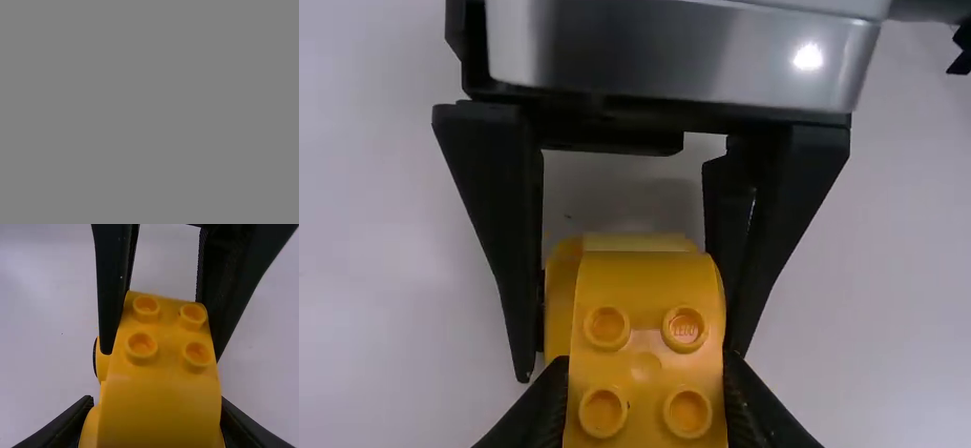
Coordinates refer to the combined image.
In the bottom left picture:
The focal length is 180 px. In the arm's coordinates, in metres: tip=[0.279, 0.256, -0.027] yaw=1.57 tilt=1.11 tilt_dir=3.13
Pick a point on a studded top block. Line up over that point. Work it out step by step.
Studded top block: pixel (161, 364)
Spot straight below the gripper: (151, 405)
Error right in the image ~ 0.002 m
Error up in the image ~ -0.005 m (measured in the arm's xy plane; from this camera angle, the point appears above the landing spot)
Image right, in the arm's axes = (cos(yaw), sin(yaw)) = (cos(1.57), sin(1.57)) = (0.001, 1.000)
Image up, in the arm's axes = (-sin(yaw), cos(yaw)) = (-1.000, 0.001)
Move = error right * image right + error up * image up = 0.002 * (0.001, 1.000) + (-0.005) * (-1.000, 0.001) = (0.005, 0.002) m
New position = tip + move = (0.279, 0.256) + (0.005, 0.002) = (0.284, 0.258) m
Distance to move = sqrt(0.005**2 + 0.002**2) = 0.005 m
Lined up before the move (within 0.02 m)? 0.005 < 0.02, so yes
